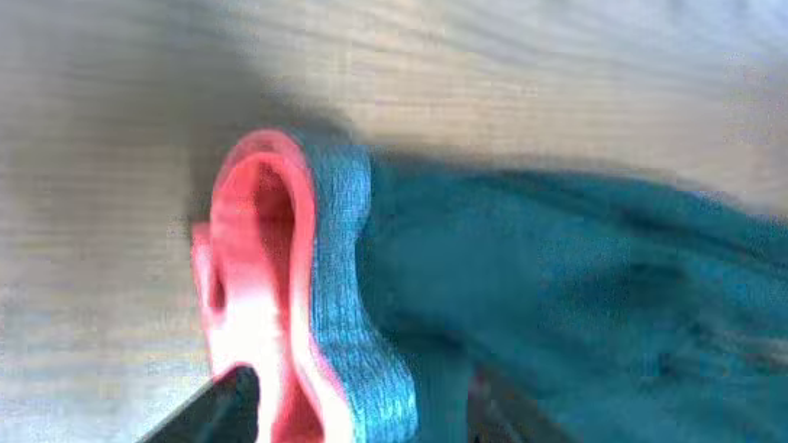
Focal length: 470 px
**Robot self-check: advance 13 in in gripper direction; still short of the fabric at 594,284?**
no

**Tell me the sideways distance I'd have to cover to line up with the fabric at 594,284. (in inches) No need to be exact.**
6 in to the right

